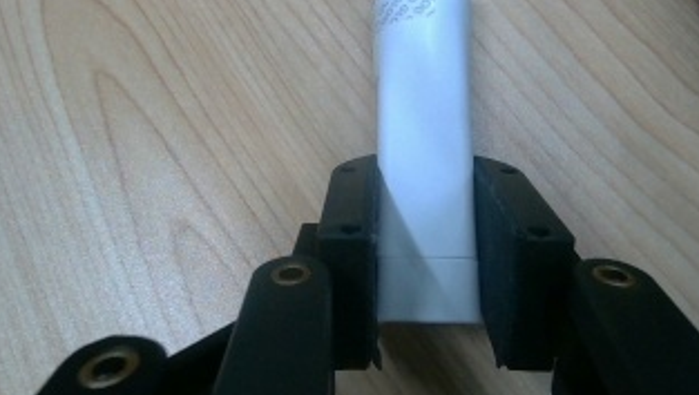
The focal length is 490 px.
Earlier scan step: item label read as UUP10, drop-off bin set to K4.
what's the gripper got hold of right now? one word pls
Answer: Tube
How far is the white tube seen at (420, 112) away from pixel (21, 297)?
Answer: 9.7 cm
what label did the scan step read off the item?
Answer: UUP10
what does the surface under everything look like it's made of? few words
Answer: Light wood or wood-grain laminate
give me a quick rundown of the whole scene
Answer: A black two-jaw gripper is closed around a smooth white object with straight sides. Some small printed markings are visible near the top edge of the view. The background is a pale surface with a wood-grain pattern and nothing else on it.
